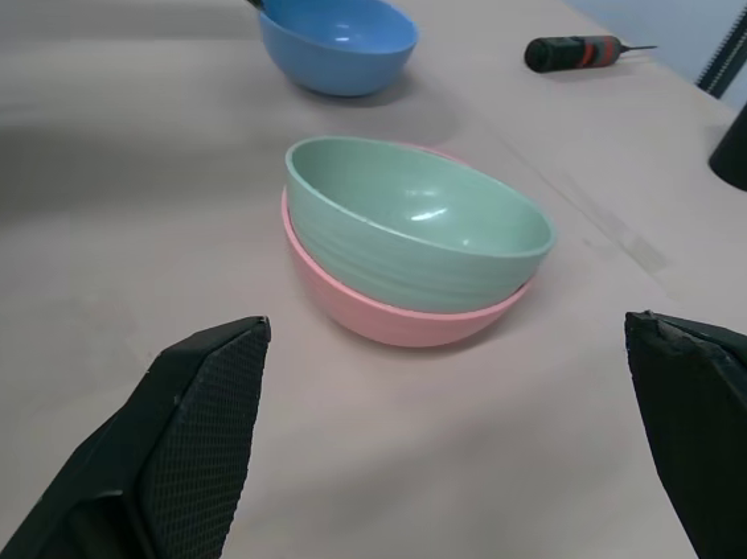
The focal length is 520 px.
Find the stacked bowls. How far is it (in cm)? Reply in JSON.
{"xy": [409, 221], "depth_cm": 31.9}
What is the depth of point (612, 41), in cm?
62.7
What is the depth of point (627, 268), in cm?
37.2
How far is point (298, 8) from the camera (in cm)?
45.1
